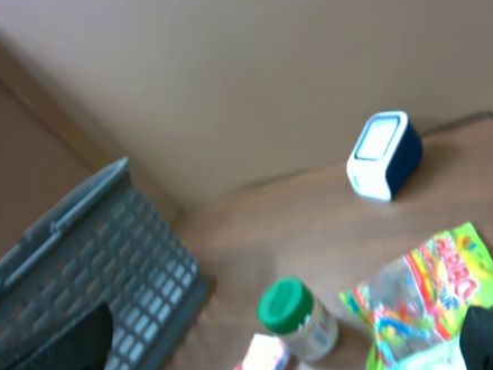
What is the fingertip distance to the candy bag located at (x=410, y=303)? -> Close to 0.315 metres.
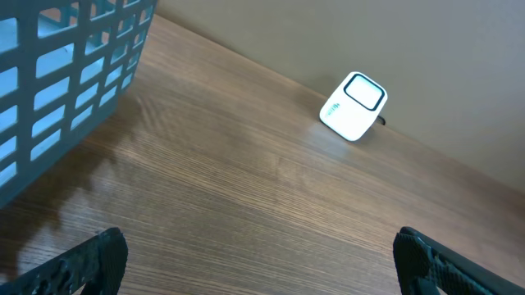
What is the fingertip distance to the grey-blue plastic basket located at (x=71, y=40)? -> Close to 0.144 metres.
